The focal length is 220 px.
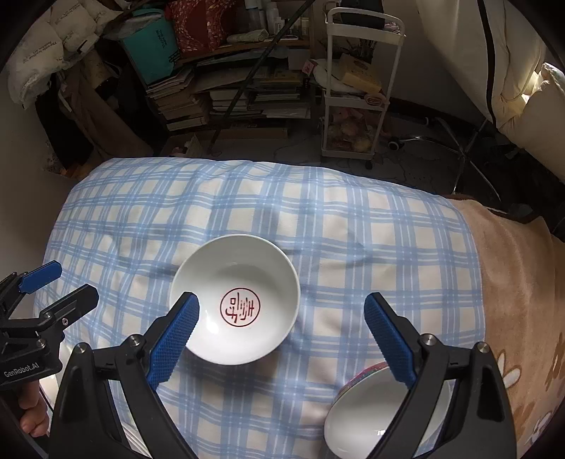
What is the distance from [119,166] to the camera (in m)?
0.359

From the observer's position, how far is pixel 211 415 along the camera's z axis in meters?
0.162

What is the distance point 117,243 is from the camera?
25.7cm

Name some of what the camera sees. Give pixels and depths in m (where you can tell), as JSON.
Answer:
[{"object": "blue plaid cloth", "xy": [318, 226], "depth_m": 0.237}, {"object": "white bowl", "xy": [236, 300], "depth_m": 0.212}, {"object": "white trolley", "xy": [357, 88], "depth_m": 0.487}, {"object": "cluttered bookshelf", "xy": [230, 88], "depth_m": 0.679}, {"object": "tan blanket", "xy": [523, 282]}]

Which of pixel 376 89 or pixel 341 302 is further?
pixel 376 89

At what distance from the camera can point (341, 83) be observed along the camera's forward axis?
48.5cm

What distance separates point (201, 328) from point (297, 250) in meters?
0.126

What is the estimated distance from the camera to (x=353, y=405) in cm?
13.3

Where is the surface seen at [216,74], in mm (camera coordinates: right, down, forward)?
(-254, -628, 657)

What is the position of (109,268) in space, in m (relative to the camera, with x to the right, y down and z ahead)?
(-0.252, 0.049, 0.243)

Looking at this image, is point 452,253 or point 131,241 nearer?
point 452,253

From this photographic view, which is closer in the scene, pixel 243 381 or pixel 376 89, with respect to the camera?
pixel 243 381

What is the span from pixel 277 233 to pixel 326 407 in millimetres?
193

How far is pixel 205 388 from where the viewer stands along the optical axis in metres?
0.176

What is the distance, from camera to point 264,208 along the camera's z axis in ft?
0.816

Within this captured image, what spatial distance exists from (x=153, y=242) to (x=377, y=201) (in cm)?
29.0

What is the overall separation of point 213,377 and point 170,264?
135 mm

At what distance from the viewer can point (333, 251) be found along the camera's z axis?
0.741 feet
